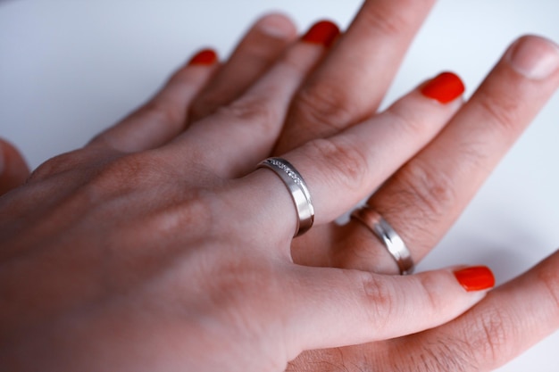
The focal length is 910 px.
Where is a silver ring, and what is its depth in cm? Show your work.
Position in the image: (295, 192)
Edge pixels: (277, 158), (311, 227)
Size in the image = sqrt((311 - 277)**2 + (227 - 158)**2) = 77 px
Real size ~ 1.8 cm
Distance from the camera = focal length * real size / size in the image = 910 * 1.8 / 77 = 21.3 cm
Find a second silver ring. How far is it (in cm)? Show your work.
Position in the image: (386, 237)
Edge pixels: (361, 207), (412, 271)
Size in the image = sqrt((412 - 361)**2 + (271 - 207)**2) = 82 px
Real size ~ 2.1 cm
Distance from the camera = focal length * real size / size in the image = 910 * 2.1 / 82 = 23.3 cm
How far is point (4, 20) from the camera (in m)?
0.321
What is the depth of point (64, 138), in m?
0.285
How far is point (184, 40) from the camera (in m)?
0.321
